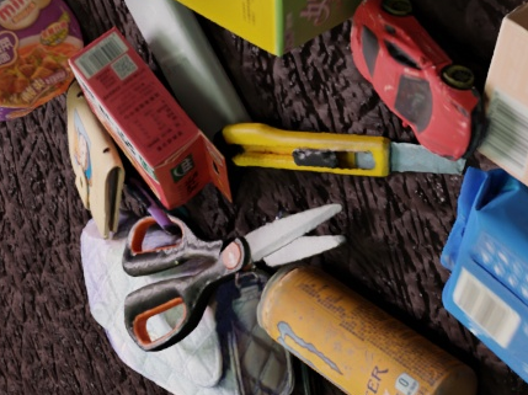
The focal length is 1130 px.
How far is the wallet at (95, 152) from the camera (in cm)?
93.4
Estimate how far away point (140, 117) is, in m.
0.791
